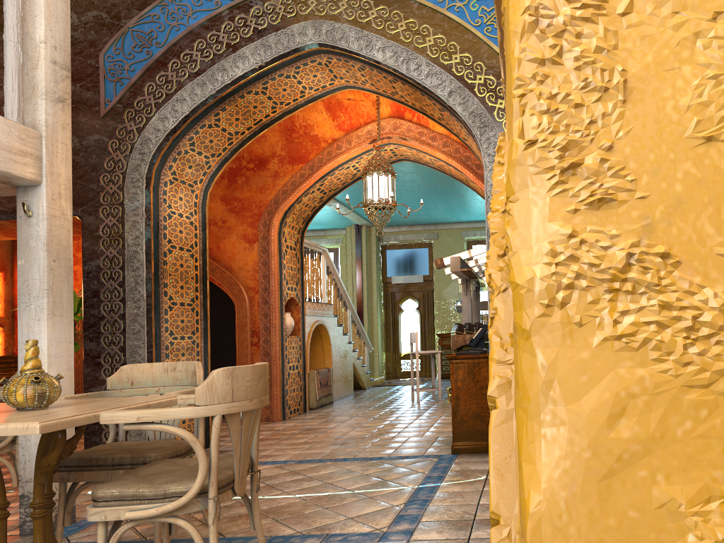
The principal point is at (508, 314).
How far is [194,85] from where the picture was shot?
6367 mm

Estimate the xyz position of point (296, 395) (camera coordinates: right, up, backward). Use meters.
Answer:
(-3.56, -1.38, -10.24)

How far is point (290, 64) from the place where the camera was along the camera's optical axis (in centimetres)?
656

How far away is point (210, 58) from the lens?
6.44 metres

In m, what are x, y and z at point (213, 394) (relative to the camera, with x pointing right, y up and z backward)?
(-1.31, -0.36, -2.70)

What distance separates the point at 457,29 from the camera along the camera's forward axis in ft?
20.8

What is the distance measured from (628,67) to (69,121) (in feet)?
17.9

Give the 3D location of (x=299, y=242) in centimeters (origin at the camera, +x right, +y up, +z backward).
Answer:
(-367, 126, -1058)

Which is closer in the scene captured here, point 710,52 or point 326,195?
point 710,52

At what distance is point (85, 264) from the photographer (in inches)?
254

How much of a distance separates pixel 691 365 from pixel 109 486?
3010 millimetres

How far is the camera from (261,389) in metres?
2.96

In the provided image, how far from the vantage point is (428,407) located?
34.3 feet

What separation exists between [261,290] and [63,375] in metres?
5.31

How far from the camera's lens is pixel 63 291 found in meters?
4.41

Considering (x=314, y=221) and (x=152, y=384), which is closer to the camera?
(x=152, y=384)

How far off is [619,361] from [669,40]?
0.24 m

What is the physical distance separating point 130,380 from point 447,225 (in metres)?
13.6

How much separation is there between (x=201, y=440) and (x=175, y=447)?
23cm

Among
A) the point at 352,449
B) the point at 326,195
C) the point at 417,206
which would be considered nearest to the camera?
the point at 352,449

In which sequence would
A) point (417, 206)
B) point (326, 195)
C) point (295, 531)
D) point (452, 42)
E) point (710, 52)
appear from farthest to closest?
point (417, 206) → point (326, 195) → point (452, 42) → point (295, 531) → point (710, 52)

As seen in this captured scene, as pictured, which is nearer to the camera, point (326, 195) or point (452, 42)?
point (452, 42)

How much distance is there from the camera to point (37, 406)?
2.86 meters
